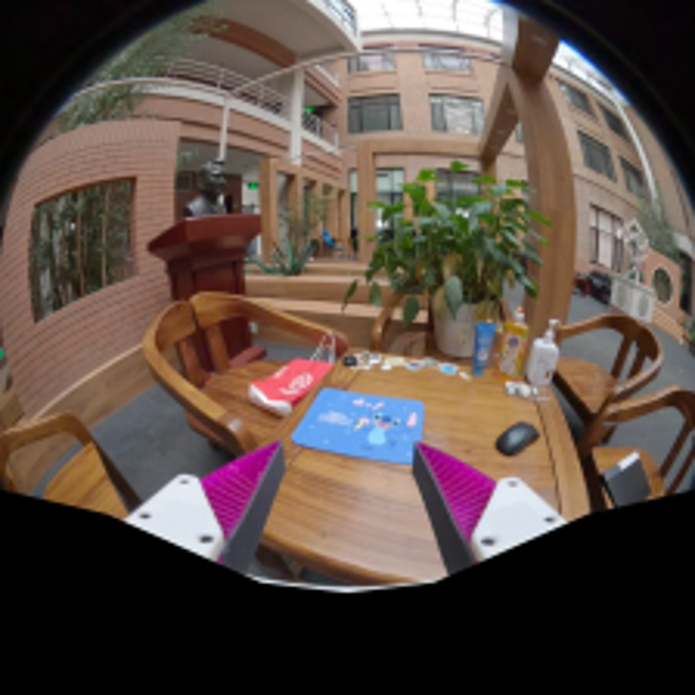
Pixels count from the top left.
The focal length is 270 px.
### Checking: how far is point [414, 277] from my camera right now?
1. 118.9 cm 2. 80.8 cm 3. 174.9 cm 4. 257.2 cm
1.

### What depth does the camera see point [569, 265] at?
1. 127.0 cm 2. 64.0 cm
1.

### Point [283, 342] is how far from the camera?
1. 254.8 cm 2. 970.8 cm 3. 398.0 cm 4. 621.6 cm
1.

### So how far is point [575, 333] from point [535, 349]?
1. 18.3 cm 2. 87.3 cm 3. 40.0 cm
2.

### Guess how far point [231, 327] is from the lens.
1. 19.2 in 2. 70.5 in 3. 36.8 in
2.

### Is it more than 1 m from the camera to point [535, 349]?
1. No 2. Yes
1.

